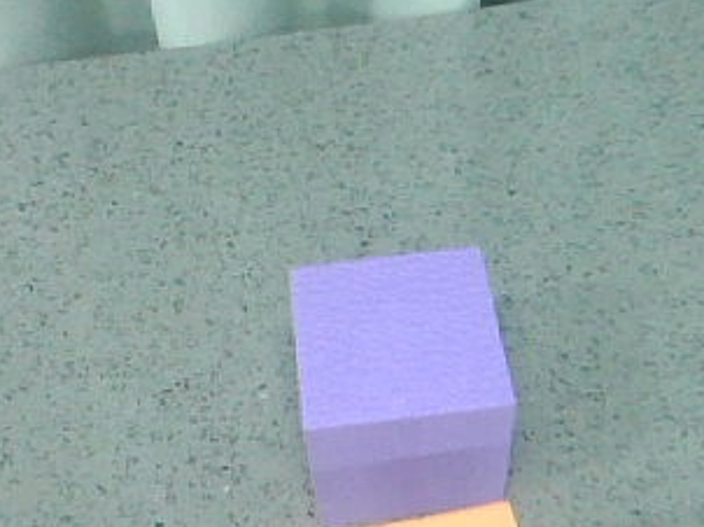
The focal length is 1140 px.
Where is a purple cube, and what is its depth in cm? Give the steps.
Location: (404, 371)
Edge pixels: (301, 400), (507, 370)
Span in the image = √((507 − 301)² + (400 − 370)²) = 208 px
Physical span ≈ 5.9 cm
Distance from the camera = focal length × physical span ÷ span in the image = 1140 × 5.9 ÷ 208 = 32.3 cm
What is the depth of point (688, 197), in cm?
44.6
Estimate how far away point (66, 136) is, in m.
0.48
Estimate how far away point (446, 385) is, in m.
0.32
